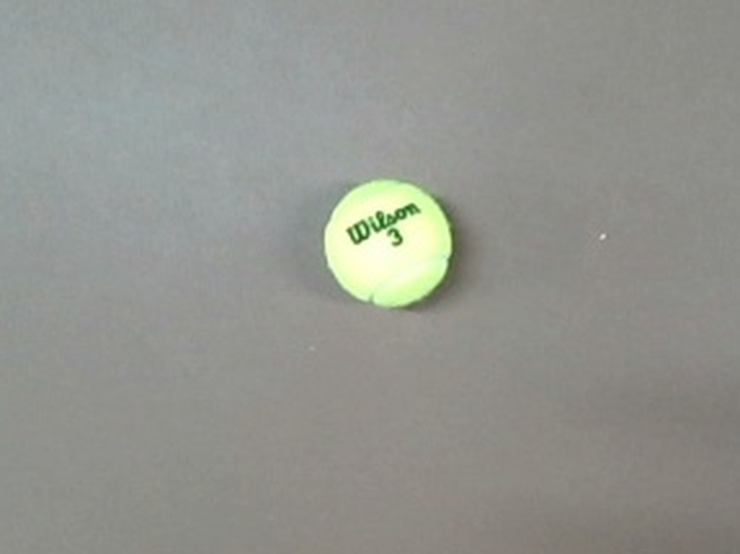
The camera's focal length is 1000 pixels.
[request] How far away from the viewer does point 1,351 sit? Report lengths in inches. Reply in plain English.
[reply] Point 1,351 appears at a camera distance of 24 in.
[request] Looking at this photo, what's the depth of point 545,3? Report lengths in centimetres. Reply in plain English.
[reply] In this image, the depth of point 545,3 is roughly 58 cm.
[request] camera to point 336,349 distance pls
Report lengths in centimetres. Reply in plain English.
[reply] Point 336,349 lies at roughly 60 cm from the camera.
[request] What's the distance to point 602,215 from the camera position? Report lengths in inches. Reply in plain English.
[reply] Looking through the camera, point 602,215 is about 23 in away.
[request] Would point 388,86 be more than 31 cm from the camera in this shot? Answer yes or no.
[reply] yes
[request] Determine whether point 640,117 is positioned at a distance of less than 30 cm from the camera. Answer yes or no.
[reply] no
